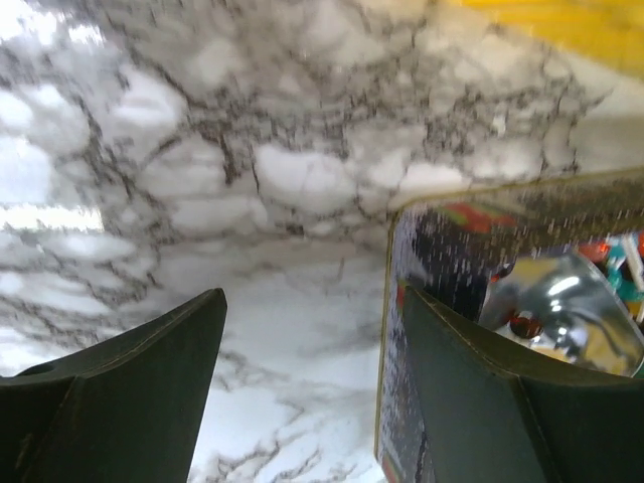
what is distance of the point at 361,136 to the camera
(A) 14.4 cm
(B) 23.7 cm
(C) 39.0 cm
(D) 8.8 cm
(A) 14.4 cm
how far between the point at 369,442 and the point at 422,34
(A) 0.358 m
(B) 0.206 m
(B) 0.206 m
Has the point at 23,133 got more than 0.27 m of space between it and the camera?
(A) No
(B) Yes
(A) No
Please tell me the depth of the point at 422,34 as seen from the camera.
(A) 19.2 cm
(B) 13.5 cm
(B) 13.5 cm
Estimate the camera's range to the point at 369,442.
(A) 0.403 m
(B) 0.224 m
(B) 0.224 m
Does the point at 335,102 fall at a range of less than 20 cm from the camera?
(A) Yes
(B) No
(A) Yes
